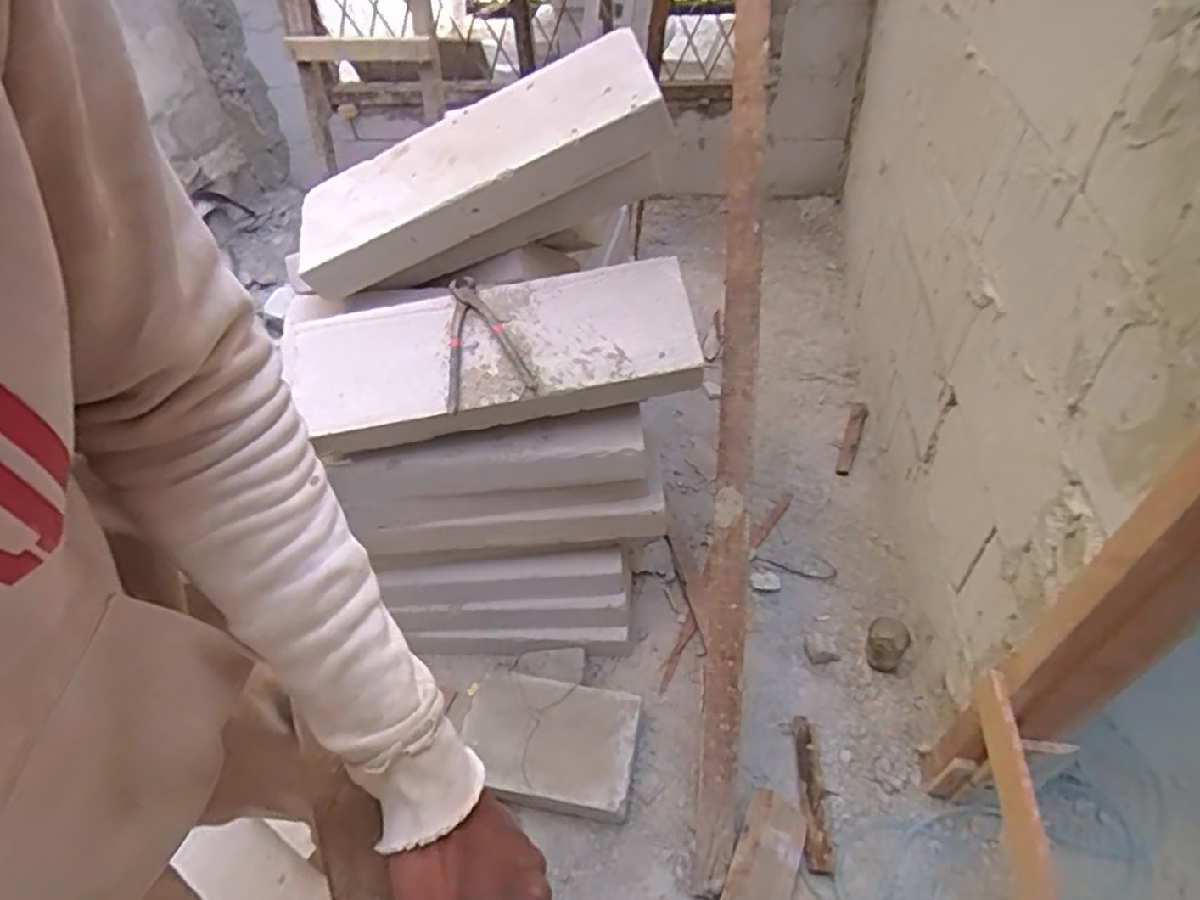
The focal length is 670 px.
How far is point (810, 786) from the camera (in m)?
1.12
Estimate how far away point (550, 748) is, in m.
1.18
